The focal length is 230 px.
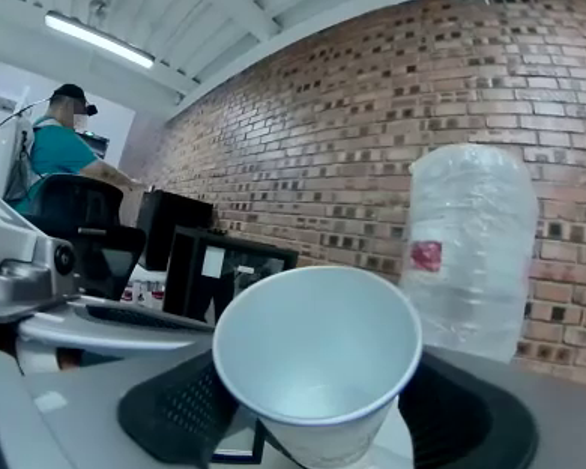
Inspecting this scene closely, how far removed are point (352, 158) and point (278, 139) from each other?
0.505 metres

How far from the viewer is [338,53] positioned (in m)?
1.024

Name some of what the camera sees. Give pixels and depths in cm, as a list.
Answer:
- cup (317, 360): 10.0 cm

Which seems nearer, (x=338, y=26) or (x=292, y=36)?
(x=338, y=26)

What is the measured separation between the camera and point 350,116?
91.8 centimetres

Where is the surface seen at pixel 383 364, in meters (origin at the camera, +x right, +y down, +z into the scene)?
(0.036, 0.053, 0.079)

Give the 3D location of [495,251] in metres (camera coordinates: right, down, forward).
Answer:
(0.308, 0.027, 0.268)

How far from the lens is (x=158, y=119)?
3.163m

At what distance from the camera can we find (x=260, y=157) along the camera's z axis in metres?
1.286

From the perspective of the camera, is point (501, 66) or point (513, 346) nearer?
point (513, 346)

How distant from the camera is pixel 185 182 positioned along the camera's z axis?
1978 mm

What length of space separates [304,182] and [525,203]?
33.90 inches

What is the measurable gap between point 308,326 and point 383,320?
0.119 ft

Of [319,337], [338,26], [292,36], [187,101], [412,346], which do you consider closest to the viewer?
[412,346]

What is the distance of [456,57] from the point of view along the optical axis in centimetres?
62.5

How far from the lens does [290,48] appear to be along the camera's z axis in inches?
51.85

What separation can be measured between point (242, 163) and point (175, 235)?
64.3cm

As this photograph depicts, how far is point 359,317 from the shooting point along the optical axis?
9.0 centimetres
